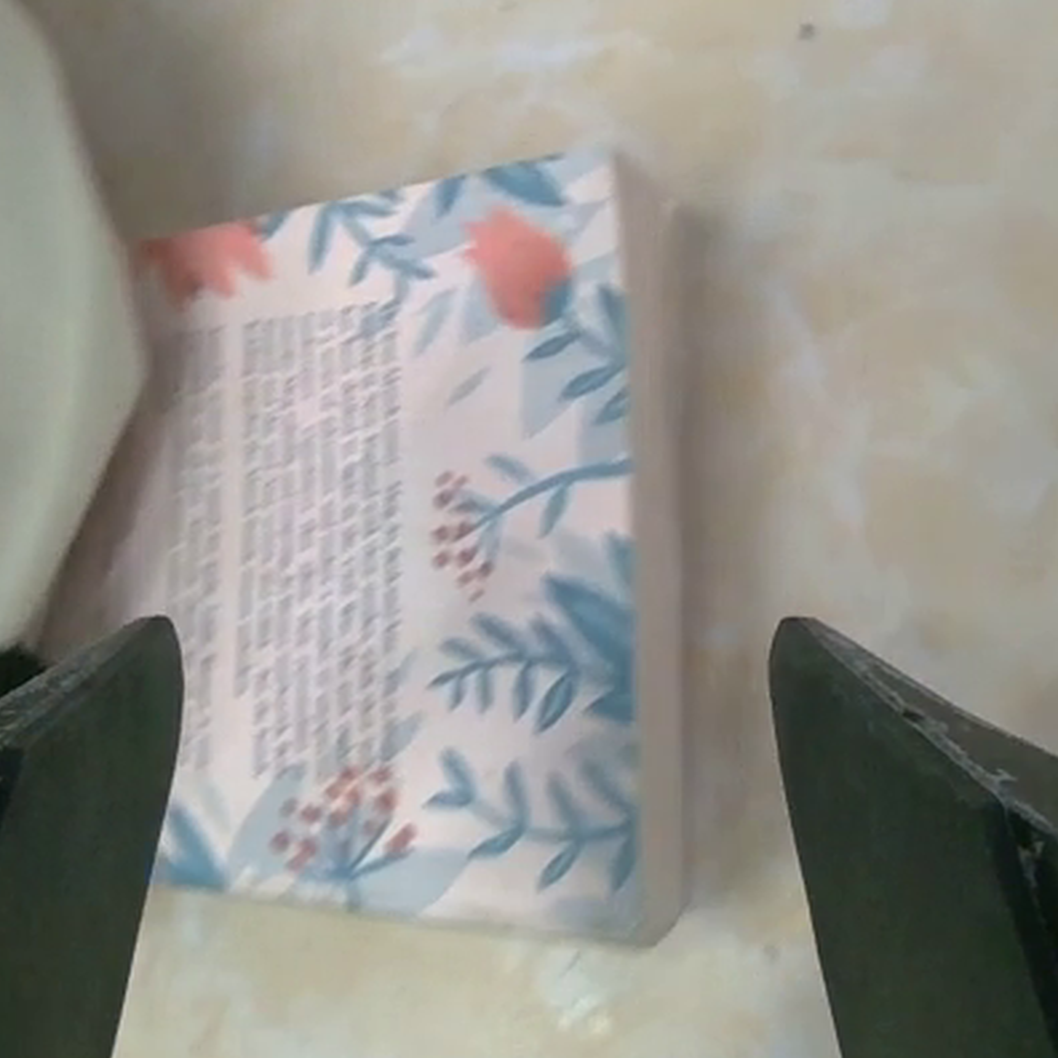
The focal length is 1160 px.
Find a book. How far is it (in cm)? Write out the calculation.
Location: (386, 506)
Edges: (358, 195), (363, 911)
Span in the image = sqrt((363 - 358)^2 + (911 - 195)^2) = 716 px
Real span ≈ 12.7 cm
Depth = focal length * real span / span in the image = 1160 * 12.7 / 716 = 20.6 cm
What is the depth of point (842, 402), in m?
0.20
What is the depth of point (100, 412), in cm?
21.6
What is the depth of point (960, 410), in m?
0.19
